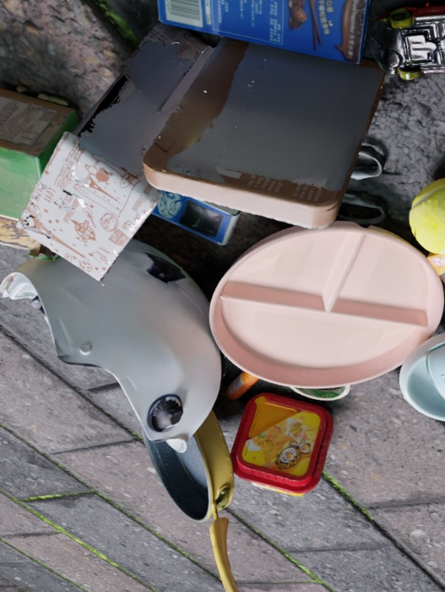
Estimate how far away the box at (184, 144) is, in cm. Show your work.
Edge pixels: (20, 227), (381, 72)
Actual span: about 29.3 cm
Span in pixels = sqrt((381 - 20)^2 + (227 - 72)^2) = 393 px
Focal length: about 770 px
Depth = focal length * actual span / span in pixels = 770 * 29.3 / 393 = 57.4 cm
